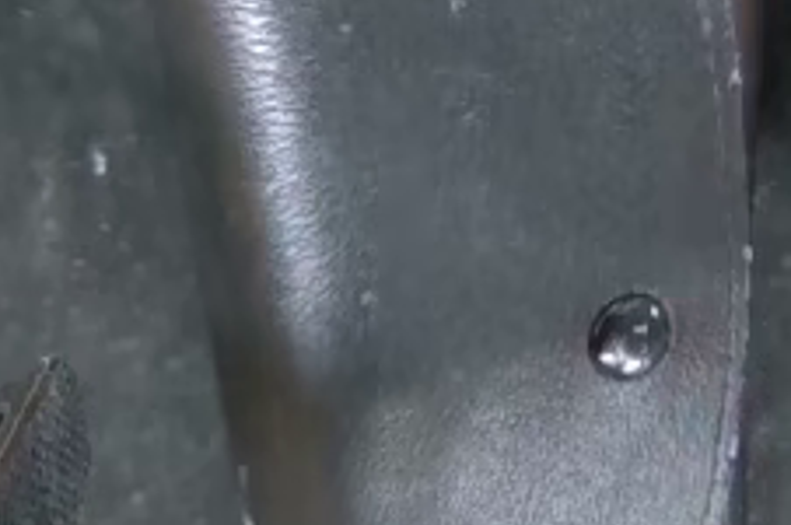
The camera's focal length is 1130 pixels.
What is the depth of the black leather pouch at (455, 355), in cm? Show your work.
Actual size: about 5.9 cm
Edge pixels: (218, 355), (743, 355)
Apparent size = 743 - 218 = 525 px
Depth = focal length * actual size / apparent size = 1130 * 5.9 / 525 = 12.7 cm
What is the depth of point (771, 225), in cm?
14.8
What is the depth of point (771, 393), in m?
0.158
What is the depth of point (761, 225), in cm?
14.8
